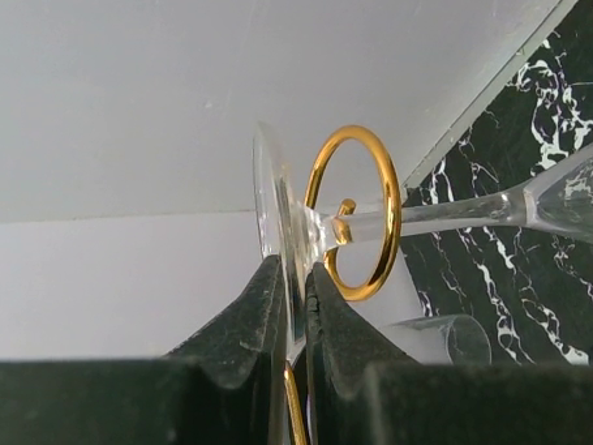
From where this photo was taken, how far away is the surface at (309,157) (metres)? Answer in JSON.
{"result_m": 0.558}
What's the camera's distance to the surface at (216,321) (metres)? Answer in JSON.
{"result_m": 0.096}
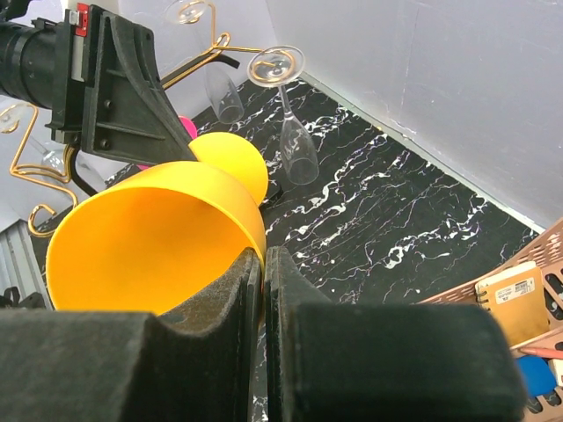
From where this photo was taken, how far away is the surface at (206,82) (metres)? Answer in JSON.
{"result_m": 0.676}
What's the camera's distance to the surface at (514,112) (metres)? Answer in JSON.
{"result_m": 0.465}
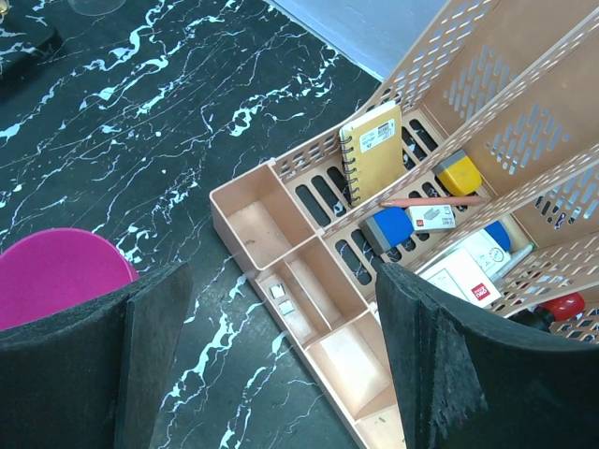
From where this photo was taken, how far away is the surface at (36,24) (metres)? Answer in JSON.
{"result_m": 0.419}
What's the camera's distance to the surface at (161,19) (metres)? Answer in JSON.
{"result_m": 0.476}
